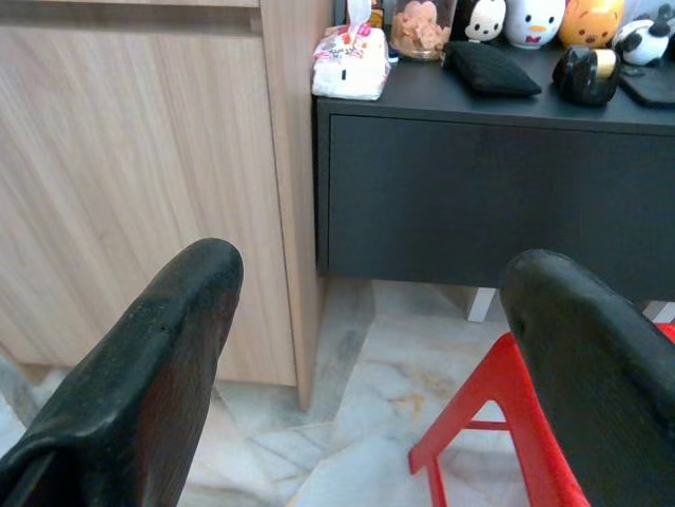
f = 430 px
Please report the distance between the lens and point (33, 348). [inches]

It's about 30.1 inches away.

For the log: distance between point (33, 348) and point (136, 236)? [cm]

The distance is about 40.6 centimetres.

